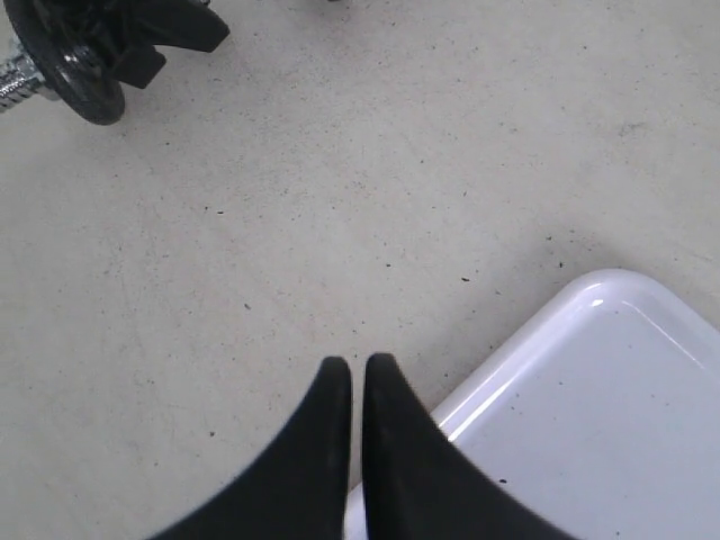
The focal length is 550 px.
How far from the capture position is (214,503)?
66 mm

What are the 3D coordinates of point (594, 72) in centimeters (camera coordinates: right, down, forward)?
(13.0, -9.7, 30.8)

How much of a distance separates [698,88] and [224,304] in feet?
0.924

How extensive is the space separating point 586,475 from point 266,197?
0.726 ft

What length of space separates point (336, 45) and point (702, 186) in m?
0.219

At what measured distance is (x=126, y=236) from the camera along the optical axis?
34.3 cm

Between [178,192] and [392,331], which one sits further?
[178,192]

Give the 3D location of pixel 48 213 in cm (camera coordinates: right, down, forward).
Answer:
(-19.8, -2.2, 35.9)

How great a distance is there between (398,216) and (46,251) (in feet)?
0.732

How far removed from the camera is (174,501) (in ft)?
0.967

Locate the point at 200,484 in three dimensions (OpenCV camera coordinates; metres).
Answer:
(-0.083, 0.125, 0.294)

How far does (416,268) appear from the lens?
0.984ft

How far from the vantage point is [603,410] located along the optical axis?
0.864ft

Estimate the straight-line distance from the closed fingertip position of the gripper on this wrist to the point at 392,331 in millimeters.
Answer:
175

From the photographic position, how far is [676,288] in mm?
271

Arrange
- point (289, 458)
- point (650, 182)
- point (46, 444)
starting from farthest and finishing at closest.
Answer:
point (46, 444) → point (650, 182) → point (289, 458)

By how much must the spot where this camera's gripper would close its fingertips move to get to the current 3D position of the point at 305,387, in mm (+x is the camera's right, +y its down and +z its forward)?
(-28, 43, 176)

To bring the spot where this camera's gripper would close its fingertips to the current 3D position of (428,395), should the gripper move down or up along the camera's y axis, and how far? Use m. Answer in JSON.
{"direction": "down", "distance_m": 0.043}

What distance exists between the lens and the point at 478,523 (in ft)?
0.201

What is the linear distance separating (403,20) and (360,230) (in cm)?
13.5

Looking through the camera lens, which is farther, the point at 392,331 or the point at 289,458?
the point at 392,331

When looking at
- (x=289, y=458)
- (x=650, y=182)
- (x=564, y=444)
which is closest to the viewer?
(x=289, y=458)

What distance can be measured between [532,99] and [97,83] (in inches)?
8.79

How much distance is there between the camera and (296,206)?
0.324 m

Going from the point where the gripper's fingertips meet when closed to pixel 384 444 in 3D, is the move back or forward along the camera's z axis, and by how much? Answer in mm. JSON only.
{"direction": "back", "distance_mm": 39}

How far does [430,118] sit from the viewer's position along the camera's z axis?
0.321m

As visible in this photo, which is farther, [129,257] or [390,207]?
[129,257]
